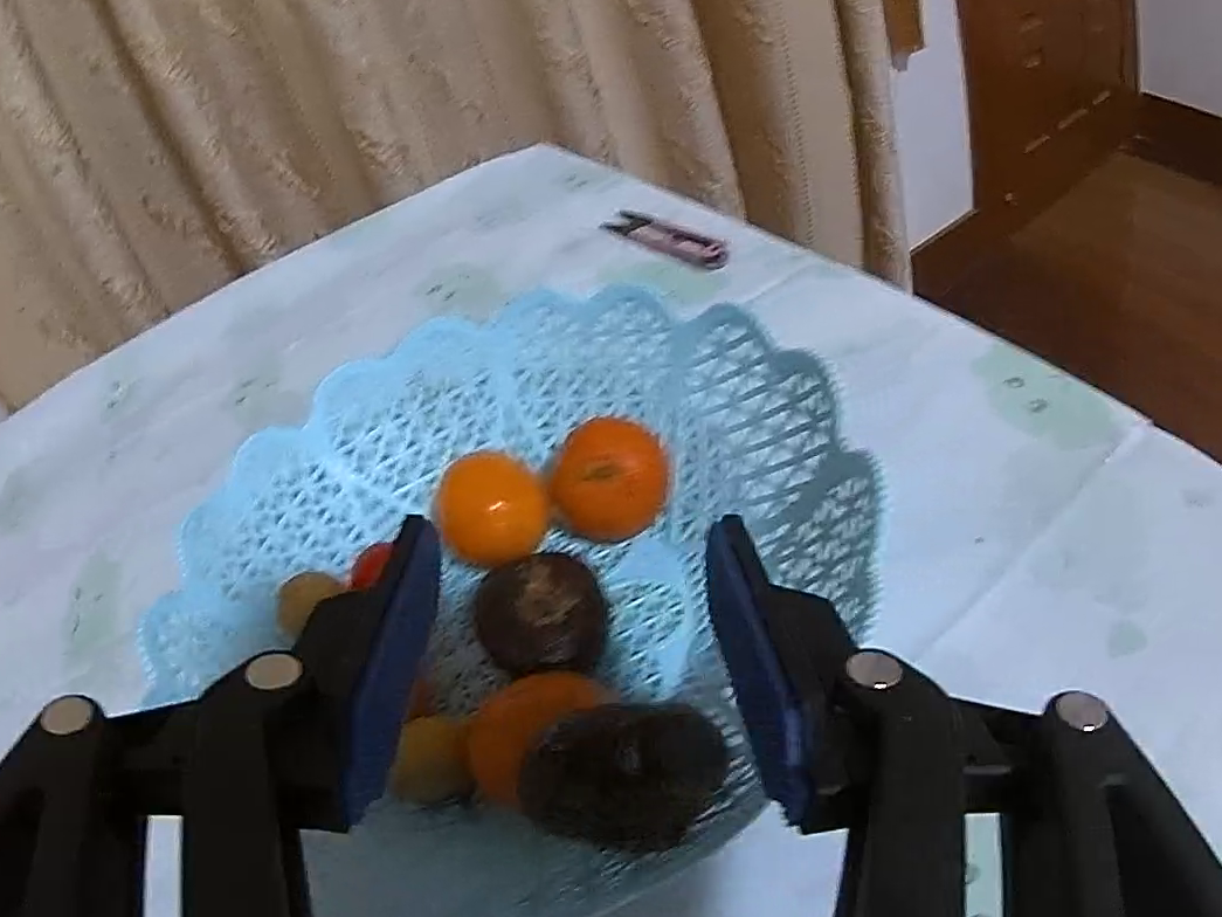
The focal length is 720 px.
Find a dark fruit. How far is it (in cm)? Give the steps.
Location: (538, 609)
Edges: (473, 617), (607, 610)
Span in pixels = √((607 - 473)² + (617 - 610)²) = 134 px
True span ≈ 3.7 cm
Depth = focal length · true span / span in pixels = 720 · 3.7 / 134 = 19.9 cm
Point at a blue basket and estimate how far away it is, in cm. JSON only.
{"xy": [746, 414], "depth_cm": 21.3}
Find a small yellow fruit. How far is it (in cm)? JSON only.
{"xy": [434, 767], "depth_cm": 15.7}
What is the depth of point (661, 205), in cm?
42.3
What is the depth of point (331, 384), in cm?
26.0
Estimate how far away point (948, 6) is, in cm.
109.6
